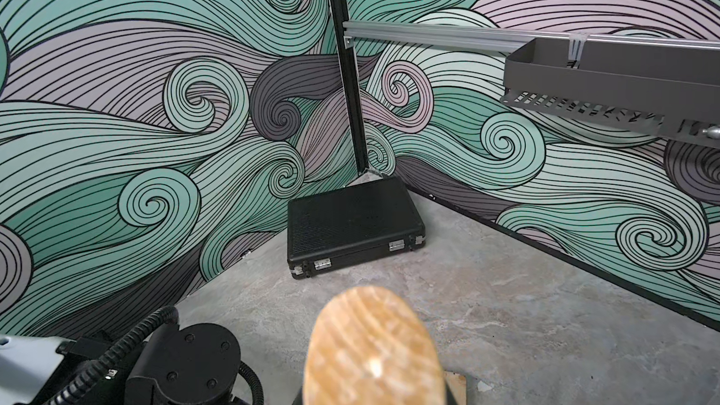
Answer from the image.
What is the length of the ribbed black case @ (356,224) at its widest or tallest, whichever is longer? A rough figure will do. approximately 30 centimetres
